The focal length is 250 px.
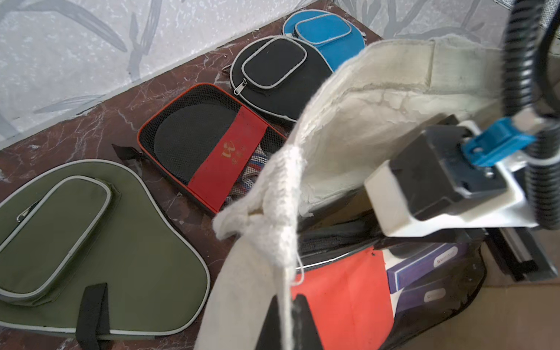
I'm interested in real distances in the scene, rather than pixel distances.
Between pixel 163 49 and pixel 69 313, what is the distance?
431 millimetres

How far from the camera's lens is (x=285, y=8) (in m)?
0.67

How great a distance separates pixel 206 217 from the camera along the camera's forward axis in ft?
1.24

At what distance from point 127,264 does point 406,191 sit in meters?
0.34

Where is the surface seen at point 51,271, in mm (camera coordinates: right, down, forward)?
(-263, 104, 303)

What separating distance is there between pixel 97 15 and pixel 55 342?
41.8 centimetres

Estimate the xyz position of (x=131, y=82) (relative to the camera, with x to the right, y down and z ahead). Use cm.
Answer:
(-28.9, -17.1, 49.4)

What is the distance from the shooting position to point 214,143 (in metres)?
0.40

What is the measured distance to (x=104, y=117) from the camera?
1.419 feet

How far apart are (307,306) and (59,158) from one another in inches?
18.21

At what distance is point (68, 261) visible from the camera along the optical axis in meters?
0.31

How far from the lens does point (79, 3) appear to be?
0.37 metres

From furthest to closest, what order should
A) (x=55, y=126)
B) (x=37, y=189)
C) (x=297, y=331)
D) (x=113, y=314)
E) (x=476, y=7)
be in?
1. (x=476, y=7)
2. (x=55, y=126)
3. (x=37, y=189)
4. (x=113, y=314)
5. (x=297, y=331)

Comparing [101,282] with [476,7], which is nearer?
[101,282]

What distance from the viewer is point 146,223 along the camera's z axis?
0.34 metres

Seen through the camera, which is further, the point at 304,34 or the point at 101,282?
the point at 304,34

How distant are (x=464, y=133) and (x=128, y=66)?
54.6cm

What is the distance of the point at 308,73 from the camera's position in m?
0.49

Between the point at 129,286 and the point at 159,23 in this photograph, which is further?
the point at 159,23

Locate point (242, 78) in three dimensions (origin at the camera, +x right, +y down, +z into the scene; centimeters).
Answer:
(-6.9, -17.0, 46.9)

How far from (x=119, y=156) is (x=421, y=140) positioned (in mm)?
429

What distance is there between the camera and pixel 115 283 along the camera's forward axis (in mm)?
314

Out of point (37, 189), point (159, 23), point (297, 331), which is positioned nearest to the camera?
point (297, 331)
